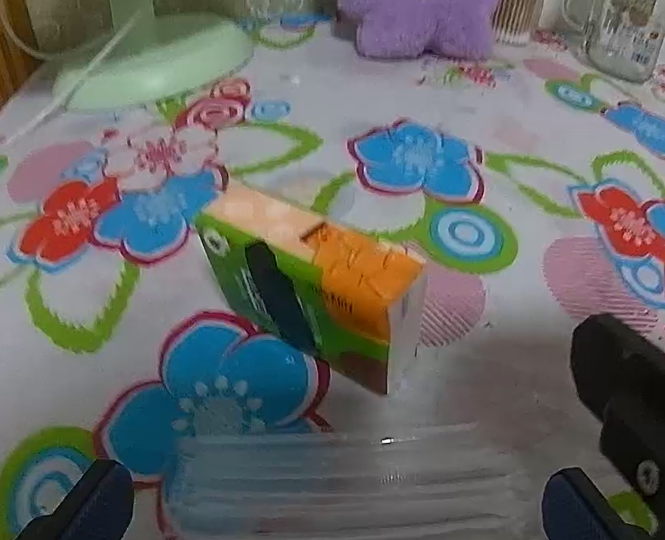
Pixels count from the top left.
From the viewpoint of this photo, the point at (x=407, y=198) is 24.4 cm away.
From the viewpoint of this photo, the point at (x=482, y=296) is 19.9 cm away.
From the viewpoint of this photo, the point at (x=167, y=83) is 33.1 cm away.
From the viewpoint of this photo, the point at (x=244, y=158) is 27.0 cm away.
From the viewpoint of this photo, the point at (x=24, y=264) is 21.2 cm away.
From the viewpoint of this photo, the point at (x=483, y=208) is 24.1 cm away.
